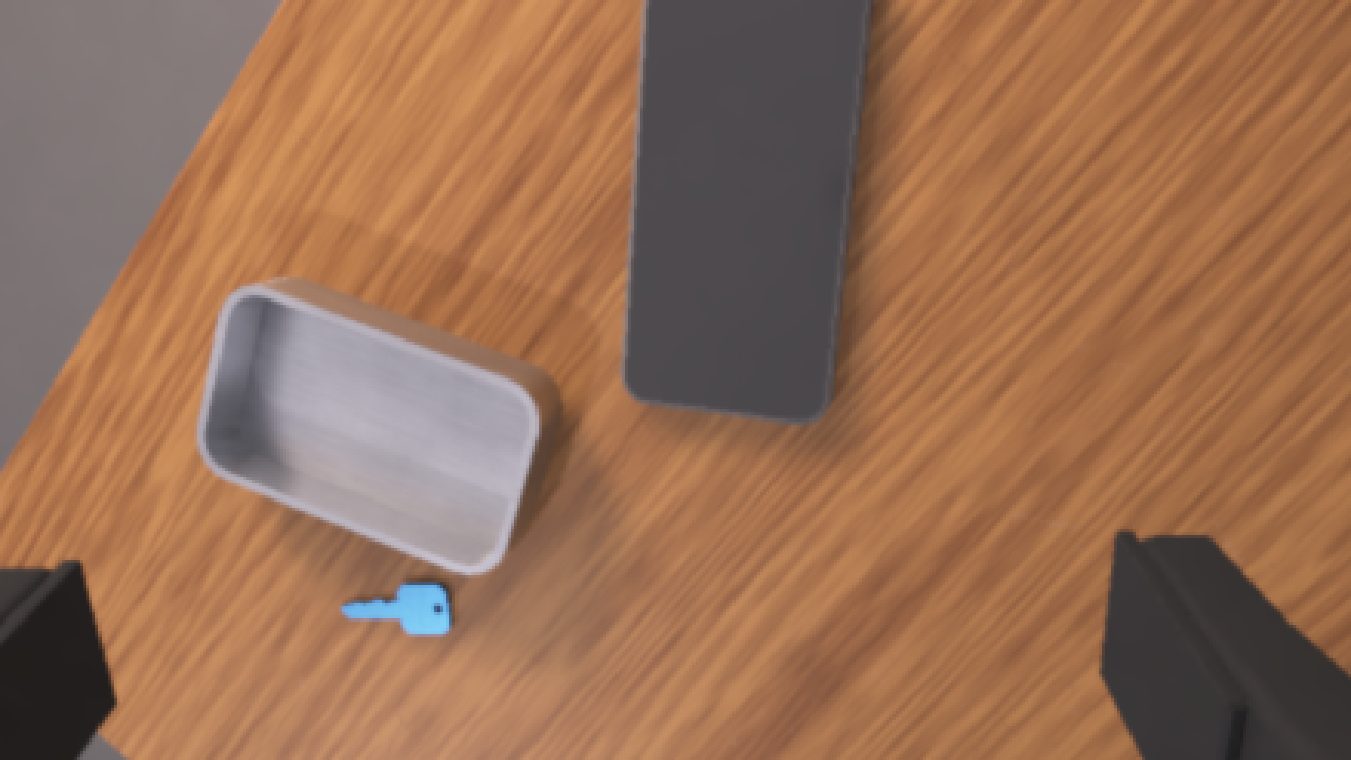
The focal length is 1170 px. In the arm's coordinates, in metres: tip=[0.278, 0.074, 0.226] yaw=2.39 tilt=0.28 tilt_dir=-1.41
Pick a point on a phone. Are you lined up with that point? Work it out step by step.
Phone: at (743, 176)
Spot straight below the gripper: (883, 246)
Gap right in the image ≈ -0.043 m
Gap up in the image ≈ 0.023 m
Image right, in the arm's axes = (cos(yaw), sin(yaw)) = (cos(2.39), sin(2.39)) = (-0.731, 0.683)
Image up, in the arm's axes = (-sin(yaw), cos(yaw)) = (-0.683, -0.731)
Move = gap right · image right + gap up · image up = -0.043 · (-0.731, 0.683) + 0.023 · (-0.683, -0.731) = (0.016, -0.046) m
Target = tip + move = (0.278, 0.074) + (0.016, -0.046) = (0.294, 0.028) m
Distance to move = √(0.016² + (-0.046)²) = 0.049 m
Lined up (within 0.02 m)? 0.049 ≥ 0.02, so no
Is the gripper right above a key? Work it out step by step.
Key: at (410, 607)
Spot straight below the gripper: (883, 246)
Gap right in the image ≈ -0.174 m
Gap up in the image ≈ -0.134 m
Image right, in the arm's axes = (cos(yaw), sin(yaw)) = (cos(2.39), sin(2.39)) = (-0.731, 0.683)
Image up, in the arm's axes = (-sin(yaw), cos(yaw)) = (-0.683, -0.731)
Move = gap right · image right + gap up · image up = -0.174 · (-0.731, 0.683) + (-0.134) · (-0.683, -0.731) = (0.219, -0.021) m
Target = tip + move = (0.278, 0.074) + (0.219, -0.021) = (0.497, 0.053) m
Distance to move = √(0.219² + (-0.021)²) = 0.220 m
Lined up (within 0.02 m)? 0.220 ≥ 0.02, so no
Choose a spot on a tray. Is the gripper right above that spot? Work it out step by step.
Tray: at (376, 423)
Spot straight below the gripper: (883, 246)
Gap right in the image ≈ -0.180 m
Gap up in the image ≈ -0.063 m
Image right, in the arm's axes = (cos(yaw), sin(yaw)) = (cos(2.39), sin(2.39)) = (-0.731, 0.683)
Image up, in the arm's axes = (-sin(yaw), cos(yaw)) = (-0.683, -0.731)
Move = gap right · image right + gap up · image up = -0.180 · (-0.731, 0.683) + (-0.063) · (-0.683, -0.731) = (0.175, -0.077) m
Target = tip + move = (0.278, 0.074) + (0.175, -0.077) = (0.453, -0.003) m
Distance to move = √(0.175² + (-0.077)²) = 0.191 m
Lined up (within 0.02 m)? 0.191 ≥ 0.02, so no
